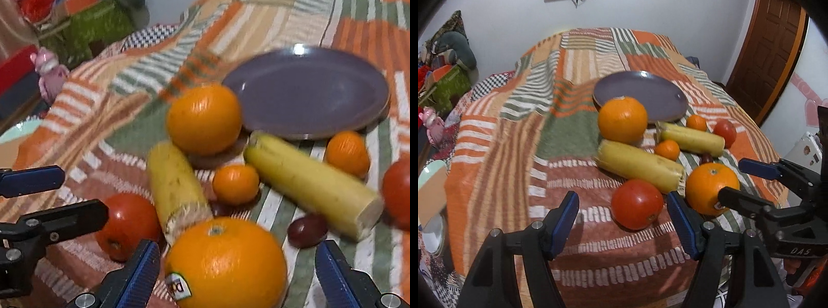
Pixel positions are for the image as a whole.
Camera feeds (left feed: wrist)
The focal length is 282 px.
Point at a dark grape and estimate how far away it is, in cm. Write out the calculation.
Location: (308, 231)
Edges: (288, 239), (327, 223)
Apparent size = √((327 − 288)² + (239 − 223)²) = 42 px
True size ≈ 2.7 cm
Depth = focal length × true size ÷ apparent size = 282 × 2.7 ÷ 42 = 18.1 cm
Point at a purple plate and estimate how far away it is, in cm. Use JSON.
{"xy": [312, 94], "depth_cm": 29.5}
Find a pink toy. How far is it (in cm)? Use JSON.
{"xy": [49, 71], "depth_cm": 77.7}
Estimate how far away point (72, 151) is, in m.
0.33
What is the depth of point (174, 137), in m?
0.23
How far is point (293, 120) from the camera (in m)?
0.27
